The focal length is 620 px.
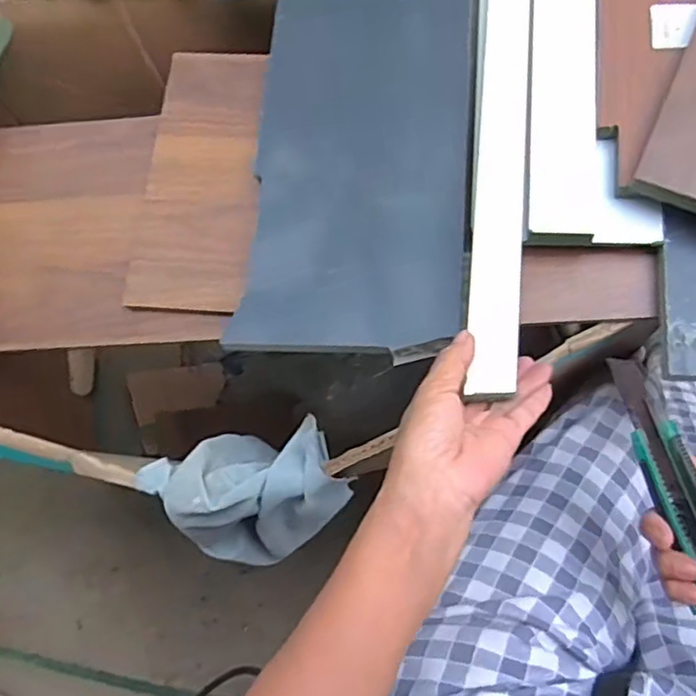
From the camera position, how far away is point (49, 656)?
1.06 meters

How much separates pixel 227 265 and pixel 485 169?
0.710ft

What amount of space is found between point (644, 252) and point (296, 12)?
1.179ft

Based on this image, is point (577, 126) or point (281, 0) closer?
point (577, 126)

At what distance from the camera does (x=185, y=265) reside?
1.745 ft

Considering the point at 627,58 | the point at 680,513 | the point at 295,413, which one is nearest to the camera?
the point at 680,513

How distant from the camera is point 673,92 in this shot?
17.30 inches

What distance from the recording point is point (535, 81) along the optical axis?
0.48m

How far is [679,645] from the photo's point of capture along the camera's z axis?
44.3 cm

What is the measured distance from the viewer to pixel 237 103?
0.55m

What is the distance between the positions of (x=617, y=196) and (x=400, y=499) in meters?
0.30

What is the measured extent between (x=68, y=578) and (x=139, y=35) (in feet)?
2.81

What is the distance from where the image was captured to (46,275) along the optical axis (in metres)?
0.56

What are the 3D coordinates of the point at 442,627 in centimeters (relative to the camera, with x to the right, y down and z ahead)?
(6.8, 19.9, 42.2)

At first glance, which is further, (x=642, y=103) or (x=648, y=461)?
(x=642, y=103)

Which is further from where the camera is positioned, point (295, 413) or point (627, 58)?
point (295, 413)

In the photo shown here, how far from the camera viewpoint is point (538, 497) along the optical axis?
1.602 ft

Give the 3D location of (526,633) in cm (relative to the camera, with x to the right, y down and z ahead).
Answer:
(12.3, 19.6, 40.1)

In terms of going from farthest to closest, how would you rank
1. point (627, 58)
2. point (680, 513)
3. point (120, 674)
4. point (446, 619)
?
point (120, 674) → point (627, 58) → point (446, 619) → point (680, 513)

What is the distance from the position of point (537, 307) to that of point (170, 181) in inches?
12.70

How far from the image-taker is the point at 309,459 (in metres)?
0.47

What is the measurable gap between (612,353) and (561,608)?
286 mm

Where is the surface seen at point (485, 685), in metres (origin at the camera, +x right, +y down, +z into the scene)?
(0.090, 0.218, 0.379)
